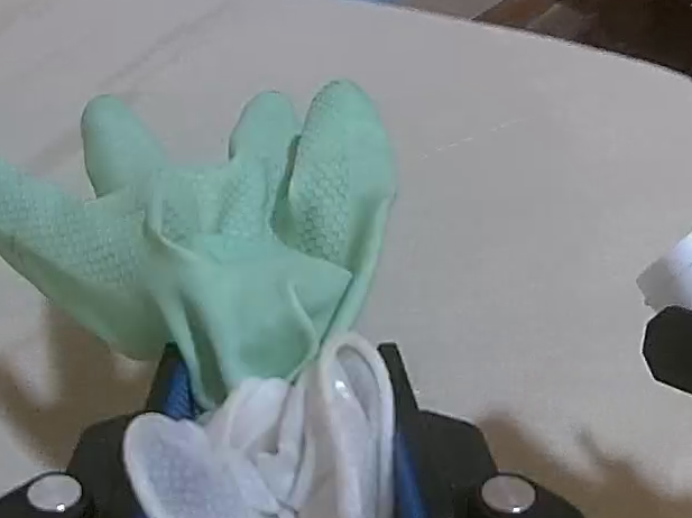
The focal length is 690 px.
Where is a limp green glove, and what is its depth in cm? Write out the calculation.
Location: (230, 228)
Edge pixels: (6, 262), (382, 237)
Size in pixels = √((382 - 6)² + (262 - 237)²) = 377 px
Physical size ≈ 8.2 cm
Distance from the camera = focal length × physical size / size in pixels = 690 × 8.2 / 377 = 15.0 cm
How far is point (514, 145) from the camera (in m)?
0.357
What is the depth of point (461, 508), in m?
0.078
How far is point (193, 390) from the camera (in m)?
0.118
